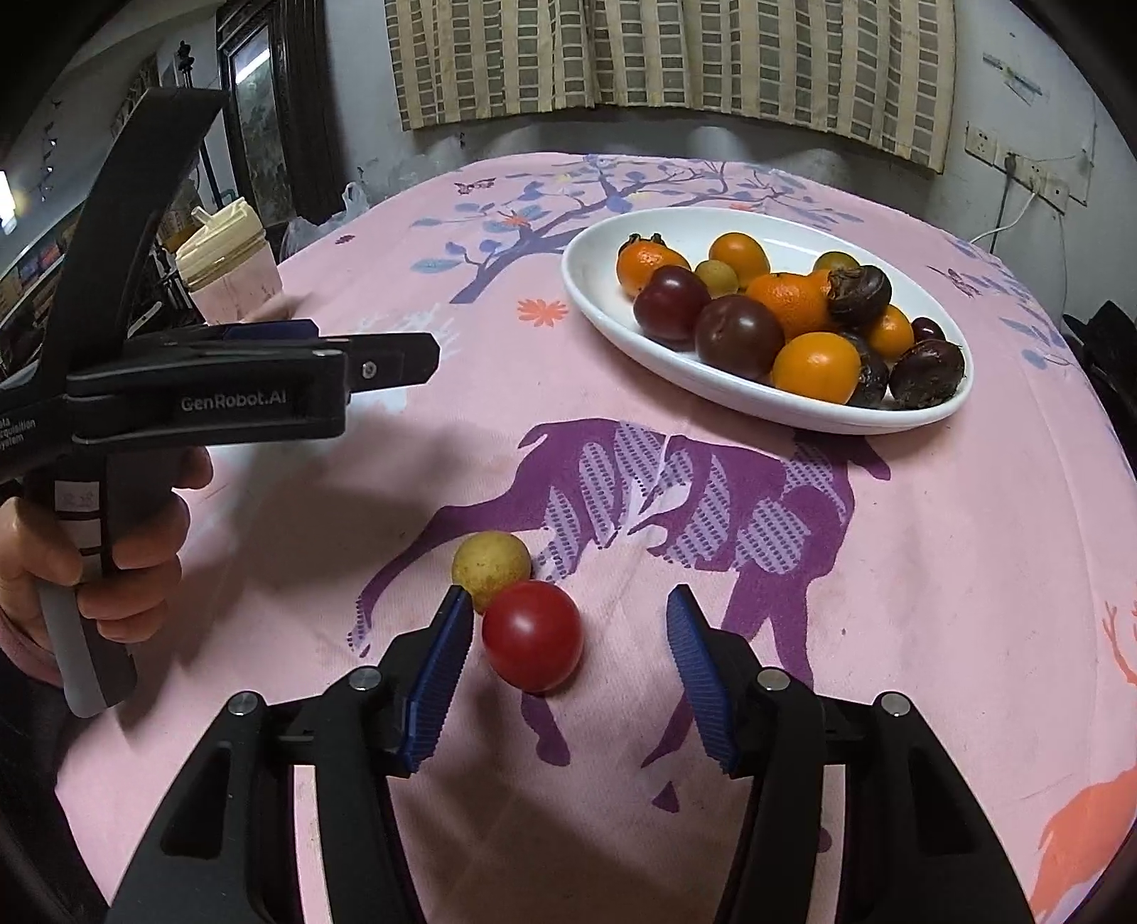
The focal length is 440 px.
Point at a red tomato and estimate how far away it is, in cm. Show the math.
Pixel: (531, 627)
Edges: (487, 655), (580, 617)
Span in pixels = √((580 - 487)² + (655 - 617)²) = 100 px
Physical span ≈ 2.7 cm
Distance = focal length × physical span / span in pixels = 440 × 2.7 / 100 = 11.9 cm
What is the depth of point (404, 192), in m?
0.509
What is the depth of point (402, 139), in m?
1.023
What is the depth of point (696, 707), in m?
0.086
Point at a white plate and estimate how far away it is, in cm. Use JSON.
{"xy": [791, 245], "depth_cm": 27.7}
